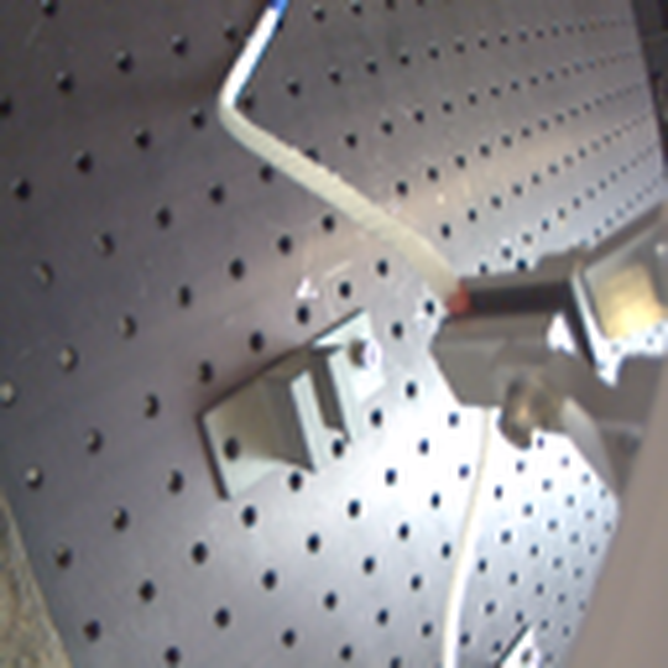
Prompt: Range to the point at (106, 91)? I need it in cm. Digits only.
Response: 19.1

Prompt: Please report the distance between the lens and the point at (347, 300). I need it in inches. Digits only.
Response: 10.1

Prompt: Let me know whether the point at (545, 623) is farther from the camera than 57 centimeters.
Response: no

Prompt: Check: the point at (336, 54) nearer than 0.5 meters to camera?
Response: yes

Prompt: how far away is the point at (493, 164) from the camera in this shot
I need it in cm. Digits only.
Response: 32.1

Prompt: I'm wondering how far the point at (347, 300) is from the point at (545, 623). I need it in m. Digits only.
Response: 0.249

